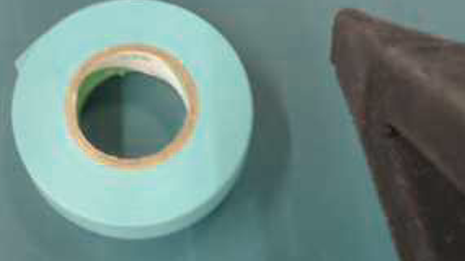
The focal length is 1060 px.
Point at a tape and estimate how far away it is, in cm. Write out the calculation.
Location: (154, 194)
Edges: (12, 118), (252, 118)
Span in pixels = 252 - 12 = 240 px
True span: about 5.3 cm
Distance = focal length * true span / span in pixels = 1060 * 5.3 / 240 = 23.4 cm
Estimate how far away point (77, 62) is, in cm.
24.0
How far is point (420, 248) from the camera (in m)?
0.123
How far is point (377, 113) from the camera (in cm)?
13.3
